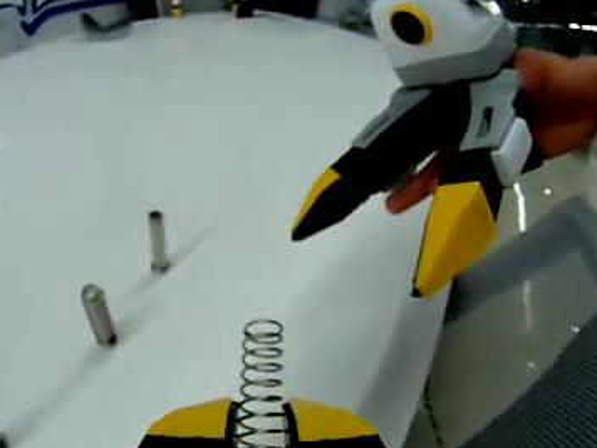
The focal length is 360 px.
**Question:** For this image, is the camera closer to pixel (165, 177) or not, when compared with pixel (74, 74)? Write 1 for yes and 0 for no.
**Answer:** 1

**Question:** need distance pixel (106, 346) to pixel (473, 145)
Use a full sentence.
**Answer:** Measured in 3D, the distance from pixel (106, 346) to pixel (473, 145) is 25.9 cm.

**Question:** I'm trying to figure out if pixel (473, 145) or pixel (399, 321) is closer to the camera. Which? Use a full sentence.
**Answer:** Comparing pixel (473, 145) and pixel (399, 321), the smaller distance from the camera belongs to pixel (473, 145).

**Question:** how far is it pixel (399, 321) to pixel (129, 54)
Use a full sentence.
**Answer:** The vector from pixel (399, 321) to pixel (129, 54) has a length of 82.5 cm.

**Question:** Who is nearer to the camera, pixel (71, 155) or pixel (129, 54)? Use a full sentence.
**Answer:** Of pixel (71, 155) and pixel (129, 54), the shallower in depth is pixel (71, 155).

